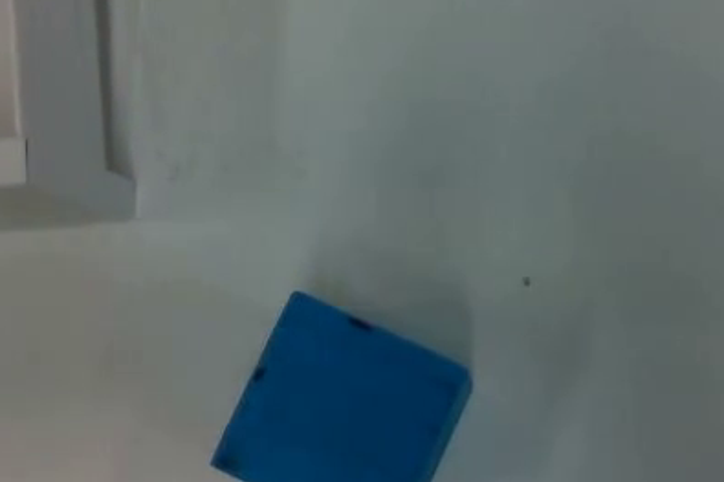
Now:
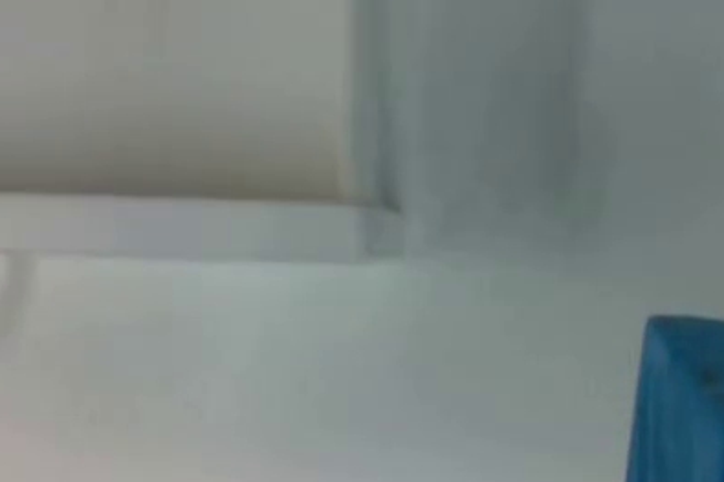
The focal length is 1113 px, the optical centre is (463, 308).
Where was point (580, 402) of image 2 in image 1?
hidden
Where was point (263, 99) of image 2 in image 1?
[6, 97]
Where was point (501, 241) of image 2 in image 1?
[220, 196]
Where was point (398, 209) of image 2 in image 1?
[129, 178]
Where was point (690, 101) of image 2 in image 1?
[371, 63]
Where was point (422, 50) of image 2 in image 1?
[141, 42]
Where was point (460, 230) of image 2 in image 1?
[184, 190]
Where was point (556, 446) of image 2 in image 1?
hidden
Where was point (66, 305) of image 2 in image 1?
out of view
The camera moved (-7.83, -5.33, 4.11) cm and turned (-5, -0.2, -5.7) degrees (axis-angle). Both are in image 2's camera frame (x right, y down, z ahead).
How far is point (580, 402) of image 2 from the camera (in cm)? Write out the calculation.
Match in image 1: hidden, so can't triangulate
Depth by eye ≈ 29.4 cm
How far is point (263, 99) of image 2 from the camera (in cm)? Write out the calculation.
Match in image 1: (6, 97)
Lens distortion: small
Corrected for the turn = (6, 97) rotated by (5, 0.2, 5.7) degrees = (29, -51)
Disparity in x = 29 - 263 = -234 px
Pixels from centre = 29 - 463 = -434 px
Depth = (focal length * move right - pixels from centre * move ahead) / disparity = (1113 * (-7.83) - (-434) * 4.11) / (-234) = (-8714.79 - (-1783.74)) / (-234) = -6931.05 / (-234) = 29.6 cm
